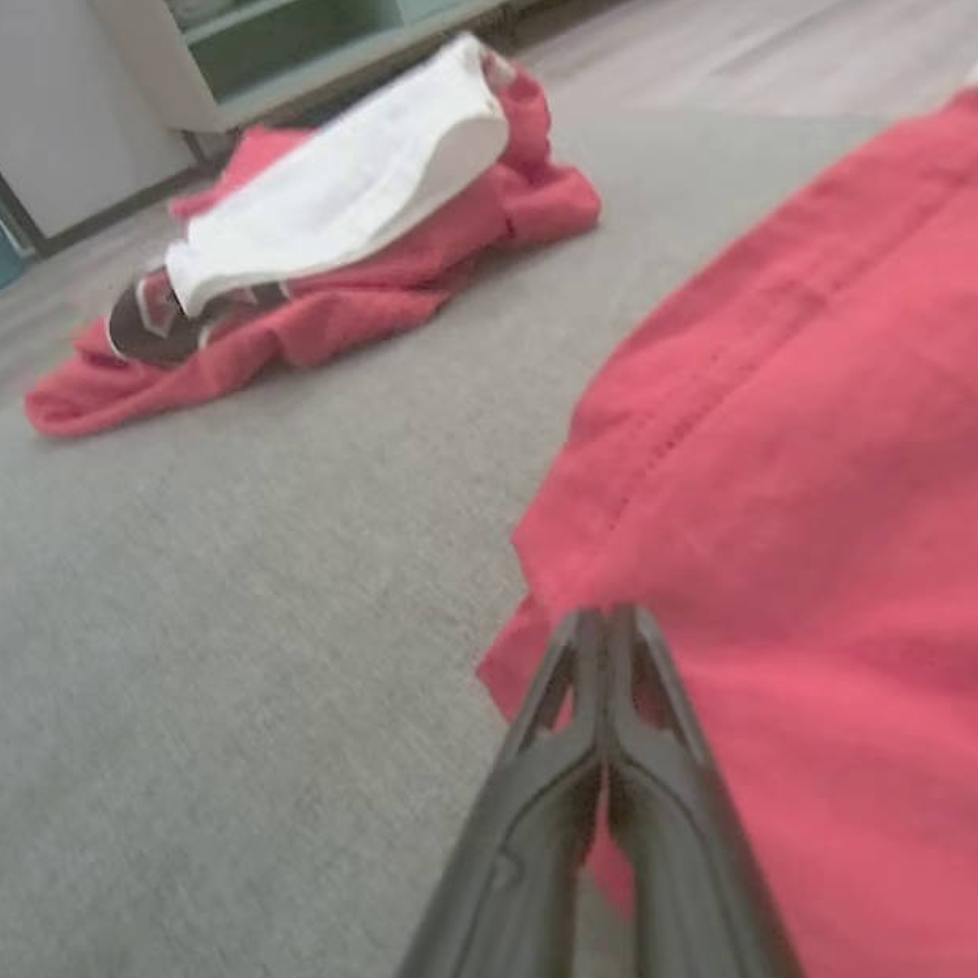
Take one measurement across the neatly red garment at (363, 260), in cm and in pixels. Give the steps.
Real span ≈ 21.6 cm
Edge pixels: (64, 434), (551, 152)
Span in the image = sqrt((551 - 64)^2 + (434 - 152)^2) = 563 px
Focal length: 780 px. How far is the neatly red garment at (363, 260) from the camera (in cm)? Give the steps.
Depth = focal length * real span / span in the image = 780 * 21.6 / 563 = 29.9 cm
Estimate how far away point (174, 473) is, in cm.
25.6
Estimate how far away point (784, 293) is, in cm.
11.9
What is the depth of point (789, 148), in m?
0.319
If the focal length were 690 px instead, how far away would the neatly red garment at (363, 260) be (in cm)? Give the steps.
Depth = focal length * real span / span in the image = 690 * 21.6 / 563 = 26.5 cm
